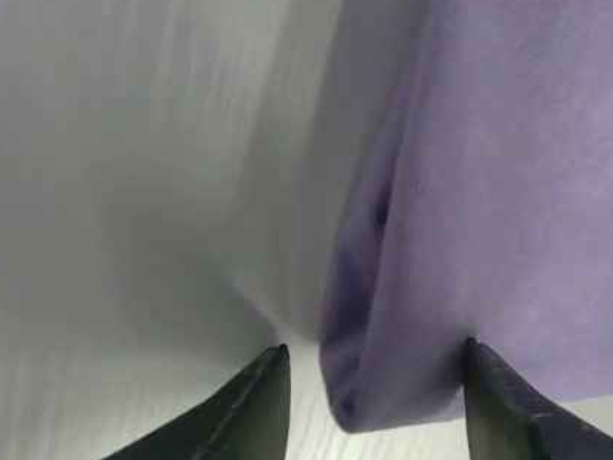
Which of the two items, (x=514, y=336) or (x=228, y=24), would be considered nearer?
(x=228, y=24)

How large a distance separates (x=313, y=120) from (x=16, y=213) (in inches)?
2.15

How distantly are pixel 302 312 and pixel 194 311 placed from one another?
0.082 ft

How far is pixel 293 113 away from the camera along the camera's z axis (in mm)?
124

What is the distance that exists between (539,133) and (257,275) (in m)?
0.069

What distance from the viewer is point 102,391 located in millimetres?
134

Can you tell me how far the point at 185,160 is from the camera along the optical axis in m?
0.120

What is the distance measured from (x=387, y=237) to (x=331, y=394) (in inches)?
1.65

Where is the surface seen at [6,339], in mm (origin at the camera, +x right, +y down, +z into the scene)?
(-54, 20, 121)

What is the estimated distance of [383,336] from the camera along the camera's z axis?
0.458ft

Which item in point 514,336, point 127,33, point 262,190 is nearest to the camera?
point 127,33

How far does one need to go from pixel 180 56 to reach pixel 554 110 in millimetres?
79

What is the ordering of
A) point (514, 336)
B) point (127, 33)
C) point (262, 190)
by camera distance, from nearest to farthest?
point (127, 33) → point (262, 190) → point (514, 336)

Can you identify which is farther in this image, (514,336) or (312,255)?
(514,336)

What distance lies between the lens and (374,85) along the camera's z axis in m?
0.128

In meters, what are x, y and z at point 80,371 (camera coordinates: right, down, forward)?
(-0.044, 0.028, 0.130)

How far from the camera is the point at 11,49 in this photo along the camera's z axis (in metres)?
0.102

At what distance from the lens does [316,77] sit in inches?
4.84

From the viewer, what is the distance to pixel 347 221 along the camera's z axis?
0.454 feet

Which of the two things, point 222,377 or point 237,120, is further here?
point 222,377

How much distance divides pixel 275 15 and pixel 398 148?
0.035 metres

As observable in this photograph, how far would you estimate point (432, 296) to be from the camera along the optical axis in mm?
142

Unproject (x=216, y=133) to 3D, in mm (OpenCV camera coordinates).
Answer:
(-16, -17, 120)
